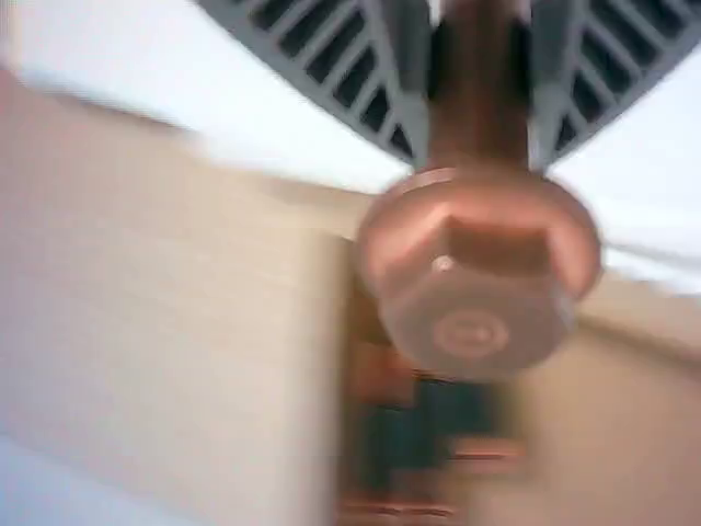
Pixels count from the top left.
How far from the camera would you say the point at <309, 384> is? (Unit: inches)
Depth: 13.4 in.
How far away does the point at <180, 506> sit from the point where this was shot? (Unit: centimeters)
Roughly 30.0 cm.
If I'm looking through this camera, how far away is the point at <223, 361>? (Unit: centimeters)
Close to 32.5 cm.
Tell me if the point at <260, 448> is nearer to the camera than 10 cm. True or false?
false
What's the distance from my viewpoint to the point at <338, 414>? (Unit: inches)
Roughly 13.5 in from the viewpoint.
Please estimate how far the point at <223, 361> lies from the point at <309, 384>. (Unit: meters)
Straight line: 0.060 m.
